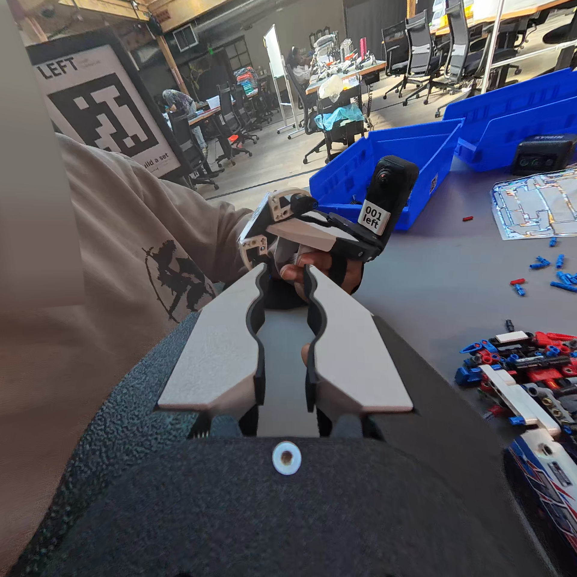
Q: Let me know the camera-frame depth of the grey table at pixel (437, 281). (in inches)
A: 13.8 inches
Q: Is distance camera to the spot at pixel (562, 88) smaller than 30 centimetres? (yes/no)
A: No
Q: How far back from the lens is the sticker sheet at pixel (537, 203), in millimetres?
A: 386 millimetres
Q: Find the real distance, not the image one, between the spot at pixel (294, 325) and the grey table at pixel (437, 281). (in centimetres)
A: 21.7 centimetres
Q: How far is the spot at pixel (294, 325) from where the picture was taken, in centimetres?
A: 36.7 centimetres
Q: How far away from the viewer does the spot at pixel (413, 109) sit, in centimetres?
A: 361.9 centimetres
